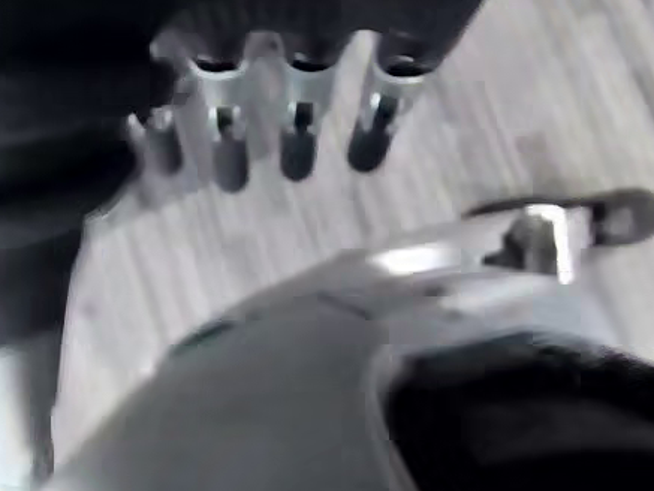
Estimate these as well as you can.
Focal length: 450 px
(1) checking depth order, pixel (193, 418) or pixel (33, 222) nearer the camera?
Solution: pixel (33, 222)
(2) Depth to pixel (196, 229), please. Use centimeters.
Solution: 72.8
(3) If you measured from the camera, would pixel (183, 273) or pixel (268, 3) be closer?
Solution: pixel (268, 3)
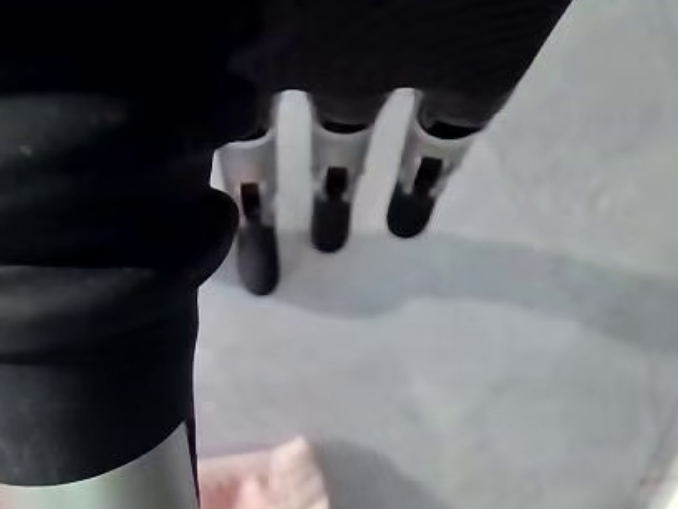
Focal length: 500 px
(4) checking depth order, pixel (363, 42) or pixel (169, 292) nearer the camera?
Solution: pixel (169, 292)
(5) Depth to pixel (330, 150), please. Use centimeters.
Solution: 13.4
